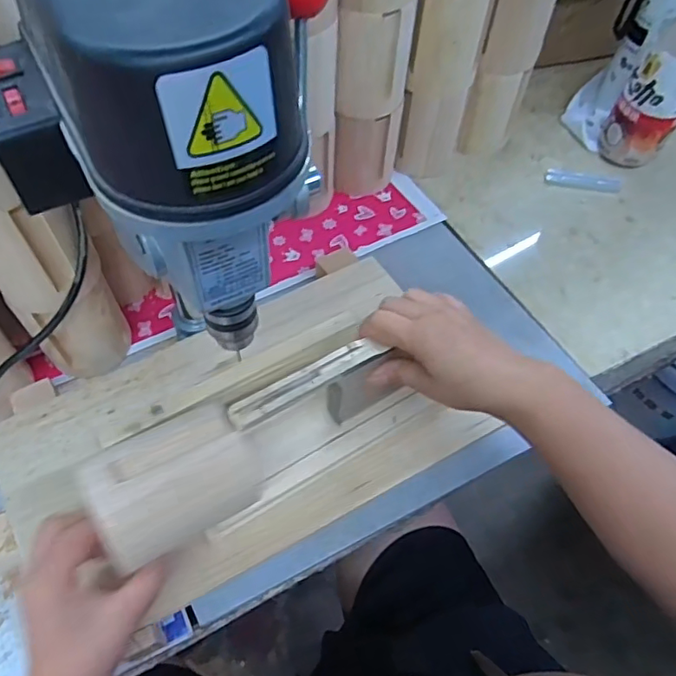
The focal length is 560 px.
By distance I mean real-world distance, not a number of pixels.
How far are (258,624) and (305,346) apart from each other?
0.718m

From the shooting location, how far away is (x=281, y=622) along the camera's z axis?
3.243ft

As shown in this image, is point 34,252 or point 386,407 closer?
point 34,252

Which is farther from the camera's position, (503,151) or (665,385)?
(665,385)

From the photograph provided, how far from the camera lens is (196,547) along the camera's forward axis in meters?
0.386

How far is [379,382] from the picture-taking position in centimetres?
41.4

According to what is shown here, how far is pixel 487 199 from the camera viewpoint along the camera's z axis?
661mm

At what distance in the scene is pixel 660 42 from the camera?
0.599 meters

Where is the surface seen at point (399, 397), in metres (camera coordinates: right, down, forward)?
(0.047, 0.050, 0.445)

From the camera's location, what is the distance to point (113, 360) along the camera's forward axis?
51.1 cm

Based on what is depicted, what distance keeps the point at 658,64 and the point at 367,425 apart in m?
0.470

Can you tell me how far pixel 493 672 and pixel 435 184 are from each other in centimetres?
50.8

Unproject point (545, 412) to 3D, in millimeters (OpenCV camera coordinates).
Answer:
(127, 49, 354)

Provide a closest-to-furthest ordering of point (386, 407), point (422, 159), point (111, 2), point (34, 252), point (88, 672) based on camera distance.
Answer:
1. point (111, 2)
2. point (88, 672)
3. point (34, 252)
4. point (386, 407)
5. point (422, 159)

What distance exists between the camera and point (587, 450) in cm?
34.6

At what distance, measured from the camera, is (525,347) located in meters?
0.545

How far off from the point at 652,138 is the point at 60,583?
0.705 meters

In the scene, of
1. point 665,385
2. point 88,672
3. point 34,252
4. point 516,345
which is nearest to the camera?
point 88,672

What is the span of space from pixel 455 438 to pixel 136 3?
14.37 inches

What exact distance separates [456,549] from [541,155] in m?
0.471

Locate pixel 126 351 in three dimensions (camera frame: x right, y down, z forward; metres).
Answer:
(-0.204, 0.016, 0.520)

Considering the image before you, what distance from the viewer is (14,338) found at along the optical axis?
0.453m

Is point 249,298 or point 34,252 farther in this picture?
point 34,252
